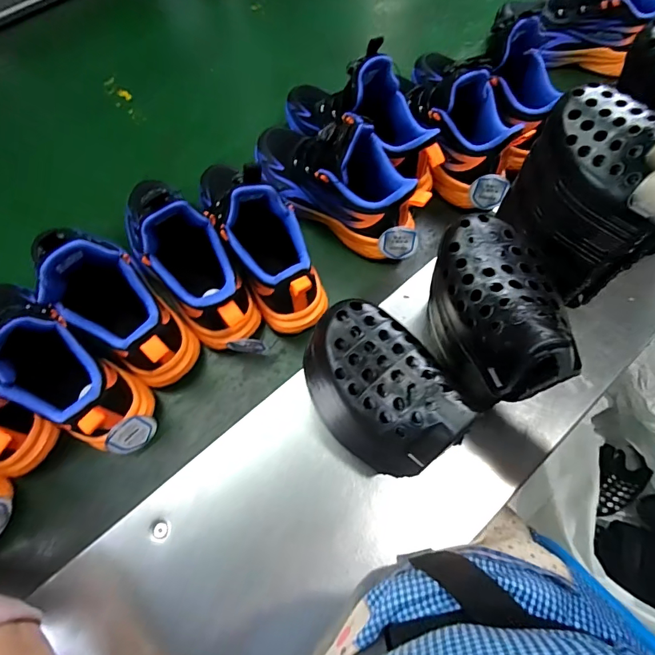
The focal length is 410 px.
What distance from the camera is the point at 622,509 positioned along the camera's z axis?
79.9 centimetres

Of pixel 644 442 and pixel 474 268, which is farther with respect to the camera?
pixel 644 442

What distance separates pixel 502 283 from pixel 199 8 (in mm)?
1060

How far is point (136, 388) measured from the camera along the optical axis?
1.408 ft

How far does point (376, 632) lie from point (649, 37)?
1.763 feet

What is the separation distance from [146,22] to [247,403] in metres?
0.955

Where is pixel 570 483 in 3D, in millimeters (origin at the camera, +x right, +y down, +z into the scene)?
(424, 273, 722)

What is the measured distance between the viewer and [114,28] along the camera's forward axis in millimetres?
898

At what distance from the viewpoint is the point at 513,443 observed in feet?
1.422

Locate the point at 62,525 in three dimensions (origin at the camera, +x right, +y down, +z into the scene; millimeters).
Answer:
(-270, 201, 420)

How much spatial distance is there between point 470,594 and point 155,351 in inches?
13.01

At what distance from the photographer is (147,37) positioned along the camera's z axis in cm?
94.6

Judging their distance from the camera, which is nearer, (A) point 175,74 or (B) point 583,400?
(B) point 583,400

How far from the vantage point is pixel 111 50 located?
0.922 m

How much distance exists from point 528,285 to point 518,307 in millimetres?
31

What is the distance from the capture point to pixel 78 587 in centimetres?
38.1

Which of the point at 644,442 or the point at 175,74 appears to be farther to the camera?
the point at 175,74

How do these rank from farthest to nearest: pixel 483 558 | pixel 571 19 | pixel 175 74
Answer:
pixel 175 74 > pixel 571 19 > pixel 483 558

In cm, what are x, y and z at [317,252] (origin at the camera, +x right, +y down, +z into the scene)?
(-1.3, -9.8, 54.4)

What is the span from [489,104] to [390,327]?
357 mm

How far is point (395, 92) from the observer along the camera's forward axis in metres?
0.502

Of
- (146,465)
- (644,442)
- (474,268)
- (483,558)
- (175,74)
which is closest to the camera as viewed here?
(474,268)

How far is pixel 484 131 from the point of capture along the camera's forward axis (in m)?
0.525
